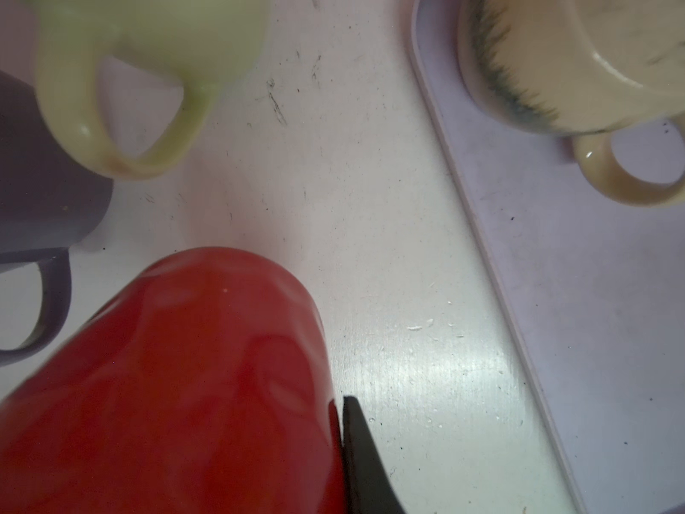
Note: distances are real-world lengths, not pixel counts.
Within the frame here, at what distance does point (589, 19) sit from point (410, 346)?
157mm

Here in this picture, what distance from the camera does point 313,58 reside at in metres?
0.148

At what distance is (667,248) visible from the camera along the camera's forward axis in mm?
179

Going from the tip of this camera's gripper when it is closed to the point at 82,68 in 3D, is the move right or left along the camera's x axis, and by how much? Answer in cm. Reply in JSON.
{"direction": "left", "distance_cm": 5.9}

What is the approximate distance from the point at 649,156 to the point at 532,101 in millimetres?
111

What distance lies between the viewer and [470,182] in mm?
163

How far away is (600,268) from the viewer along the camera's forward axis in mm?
179

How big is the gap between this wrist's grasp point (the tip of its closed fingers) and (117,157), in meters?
0.098

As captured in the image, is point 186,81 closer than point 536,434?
Yes

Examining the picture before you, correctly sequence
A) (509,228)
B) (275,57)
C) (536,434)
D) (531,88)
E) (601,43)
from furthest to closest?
(536,434), (509,228), (275,57), (531,88), (601,43)

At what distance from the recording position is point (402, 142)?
15.9 centimetres

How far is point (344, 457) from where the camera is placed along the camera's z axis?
0.238 ft

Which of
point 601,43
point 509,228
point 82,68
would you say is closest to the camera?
point 82,68

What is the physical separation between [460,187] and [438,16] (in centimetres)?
8.1

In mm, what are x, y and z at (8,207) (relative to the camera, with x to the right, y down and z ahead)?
(-120, -16, 97)

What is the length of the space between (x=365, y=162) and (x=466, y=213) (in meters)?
0.064

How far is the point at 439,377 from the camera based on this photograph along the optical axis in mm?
191

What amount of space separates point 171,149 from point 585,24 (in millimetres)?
141

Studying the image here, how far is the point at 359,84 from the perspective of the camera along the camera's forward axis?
0.499 feet

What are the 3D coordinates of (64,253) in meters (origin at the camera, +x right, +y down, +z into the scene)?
(-0.144, -0.002, 0.142)

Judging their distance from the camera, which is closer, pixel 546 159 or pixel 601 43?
pixel 601 43

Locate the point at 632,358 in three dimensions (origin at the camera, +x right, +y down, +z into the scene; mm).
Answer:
(185, 61, 193)

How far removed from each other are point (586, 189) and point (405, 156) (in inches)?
4.13

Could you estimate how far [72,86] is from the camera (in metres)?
0.067

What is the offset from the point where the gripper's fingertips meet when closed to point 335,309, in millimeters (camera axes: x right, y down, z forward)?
(0, -20, 82)

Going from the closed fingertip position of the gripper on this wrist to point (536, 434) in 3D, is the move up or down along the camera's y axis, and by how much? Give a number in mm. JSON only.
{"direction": "down", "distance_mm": 64}

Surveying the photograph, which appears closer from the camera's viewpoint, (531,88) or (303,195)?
(531,88)
